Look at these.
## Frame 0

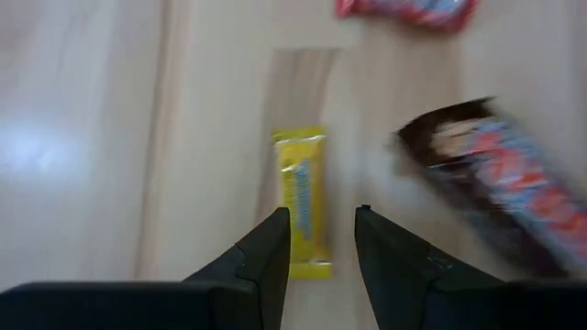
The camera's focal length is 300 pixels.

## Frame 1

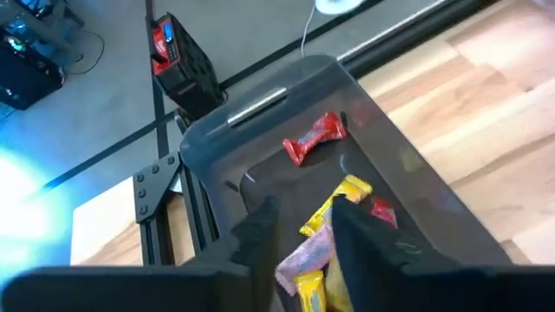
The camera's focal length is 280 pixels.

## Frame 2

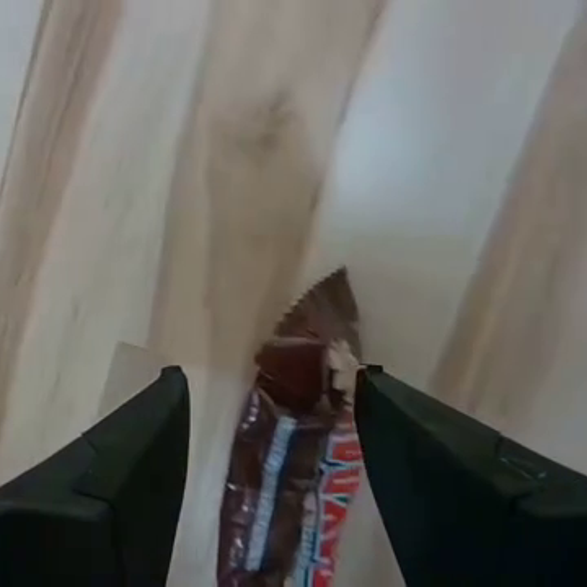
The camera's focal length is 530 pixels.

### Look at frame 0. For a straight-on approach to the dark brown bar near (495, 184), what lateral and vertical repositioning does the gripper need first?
right 2.3 inches, up 0.6 inches

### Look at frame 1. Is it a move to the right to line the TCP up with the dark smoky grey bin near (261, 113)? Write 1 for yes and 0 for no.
0

